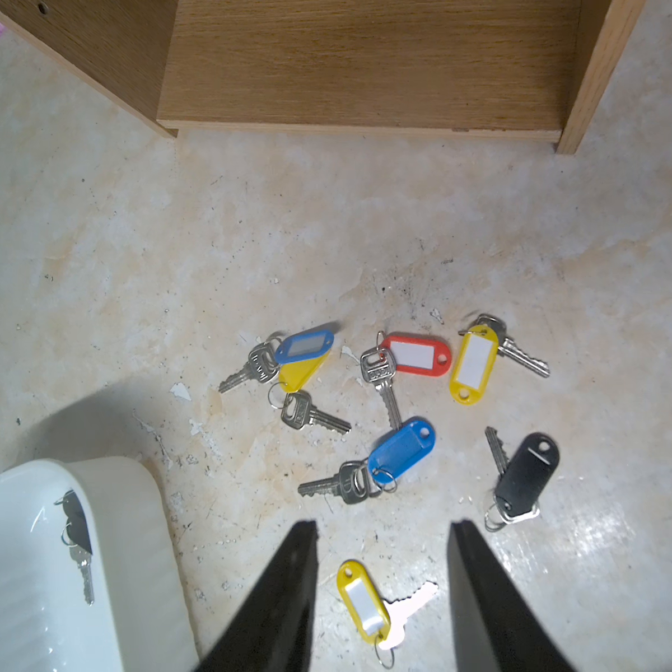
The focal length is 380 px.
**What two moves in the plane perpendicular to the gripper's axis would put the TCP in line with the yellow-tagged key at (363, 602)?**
0.1 inches left, 6.7 inches down.

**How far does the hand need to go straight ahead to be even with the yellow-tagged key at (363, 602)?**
Approximately 3.3 inches.

